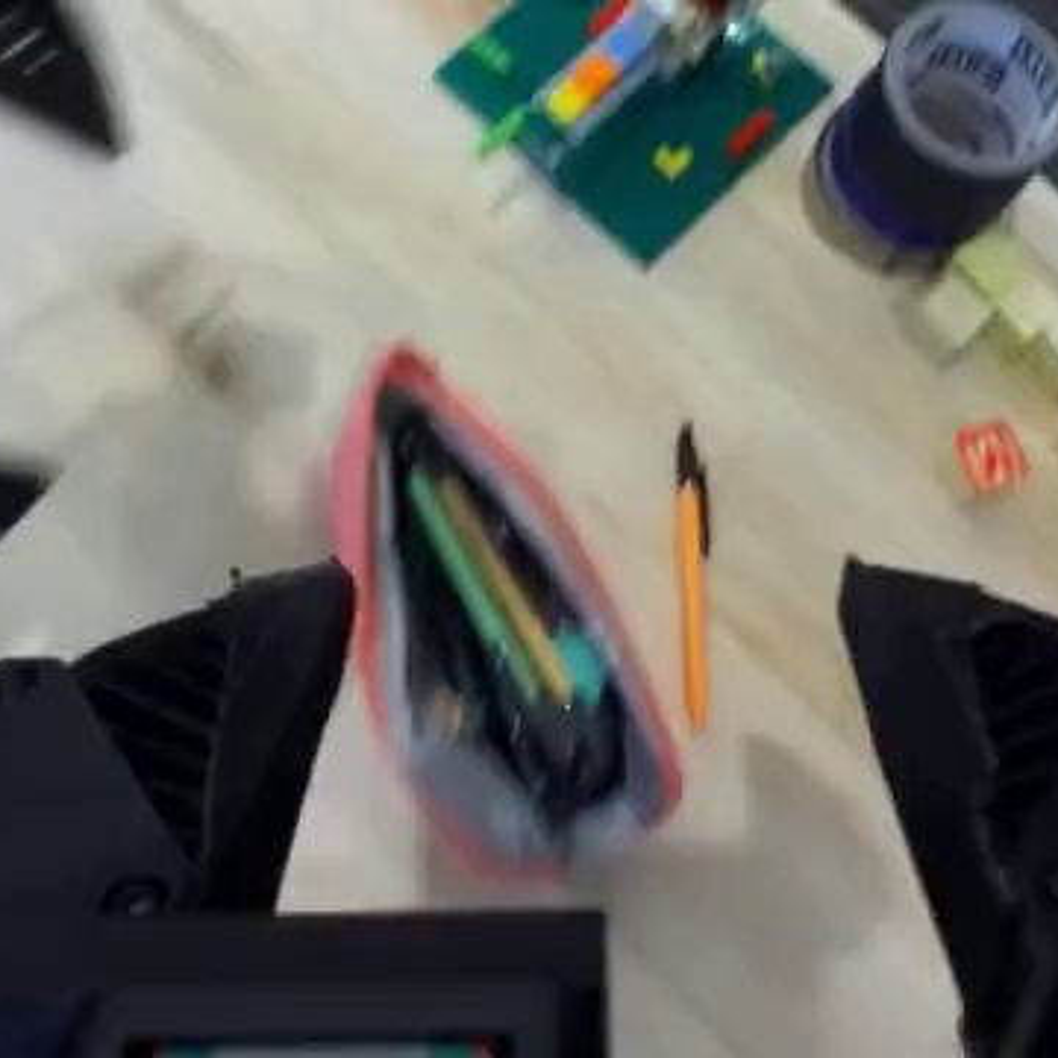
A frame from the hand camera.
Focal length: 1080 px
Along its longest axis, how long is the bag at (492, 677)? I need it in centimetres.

22 centimetres

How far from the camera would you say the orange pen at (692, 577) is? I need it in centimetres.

52 centimetres

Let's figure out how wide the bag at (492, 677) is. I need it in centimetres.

10 centimetres

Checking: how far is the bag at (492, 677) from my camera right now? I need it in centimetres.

47 centimetres

